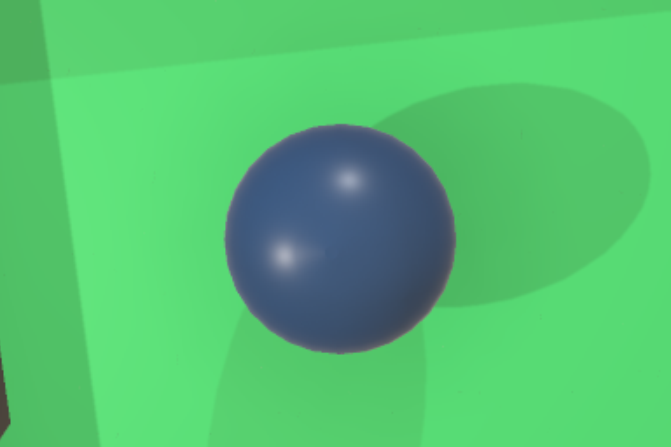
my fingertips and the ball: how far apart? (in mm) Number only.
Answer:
106
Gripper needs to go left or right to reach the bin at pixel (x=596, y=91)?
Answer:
right
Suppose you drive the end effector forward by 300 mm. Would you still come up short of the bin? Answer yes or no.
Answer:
no
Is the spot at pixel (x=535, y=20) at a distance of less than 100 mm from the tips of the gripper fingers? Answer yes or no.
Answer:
no
